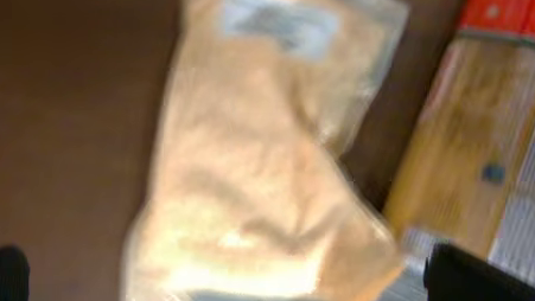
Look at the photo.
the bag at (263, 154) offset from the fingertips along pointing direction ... 11.7cm.
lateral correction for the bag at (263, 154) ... Right.
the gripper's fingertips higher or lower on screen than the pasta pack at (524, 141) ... Lower.
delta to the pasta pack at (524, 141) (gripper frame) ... 15.3cm right; 2.4cm down; 11.1cm forward.
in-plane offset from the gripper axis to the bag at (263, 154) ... 1.3cm right; 3.5cm down.
